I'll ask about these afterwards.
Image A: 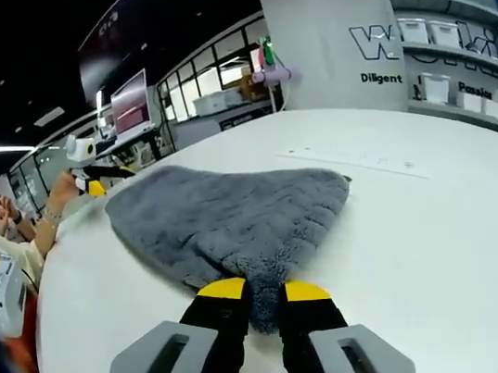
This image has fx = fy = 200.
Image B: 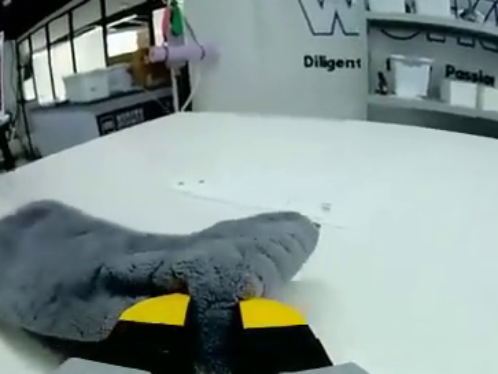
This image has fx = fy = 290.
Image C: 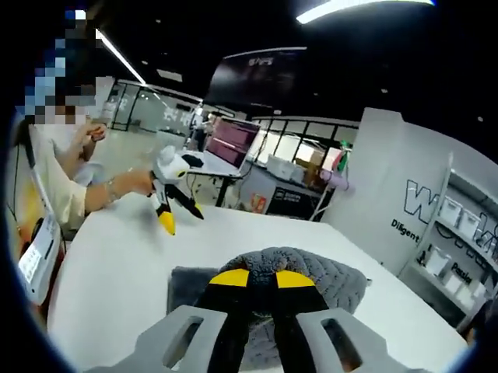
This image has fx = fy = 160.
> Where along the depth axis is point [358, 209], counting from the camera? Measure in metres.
about 2.28 m
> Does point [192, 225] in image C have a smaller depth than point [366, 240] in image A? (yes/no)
no
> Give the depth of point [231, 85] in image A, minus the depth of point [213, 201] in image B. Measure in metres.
2.43 m
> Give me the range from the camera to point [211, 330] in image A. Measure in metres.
about 0.06 m
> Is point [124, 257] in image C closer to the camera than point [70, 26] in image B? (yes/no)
yes
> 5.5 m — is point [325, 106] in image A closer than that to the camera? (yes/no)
yes
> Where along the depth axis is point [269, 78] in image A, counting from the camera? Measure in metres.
about 2.02 m
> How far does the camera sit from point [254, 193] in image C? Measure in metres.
about 2.57 m
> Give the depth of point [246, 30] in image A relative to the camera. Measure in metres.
about 3.03 m
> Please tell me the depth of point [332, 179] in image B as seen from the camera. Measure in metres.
about 0.47 m
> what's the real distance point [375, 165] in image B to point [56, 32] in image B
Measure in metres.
about 6.11 m
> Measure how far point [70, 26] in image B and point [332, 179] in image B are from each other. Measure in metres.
about 5.66 m
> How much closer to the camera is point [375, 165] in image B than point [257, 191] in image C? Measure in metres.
2.01 m
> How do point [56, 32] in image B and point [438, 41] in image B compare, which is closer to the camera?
point [438, 41] in image B
